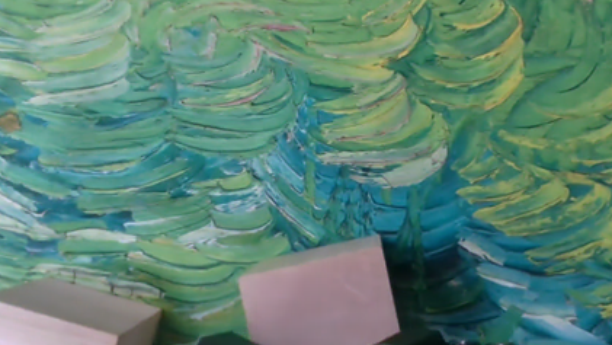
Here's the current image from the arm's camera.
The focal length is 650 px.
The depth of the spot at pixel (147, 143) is 324 mm.
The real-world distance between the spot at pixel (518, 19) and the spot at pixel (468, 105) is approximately 47 mm.
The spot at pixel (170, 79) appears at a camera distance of 324 mm.
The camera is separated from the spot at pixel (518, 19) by 309 mm.
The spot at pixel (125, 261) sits 325 mm from the camera.
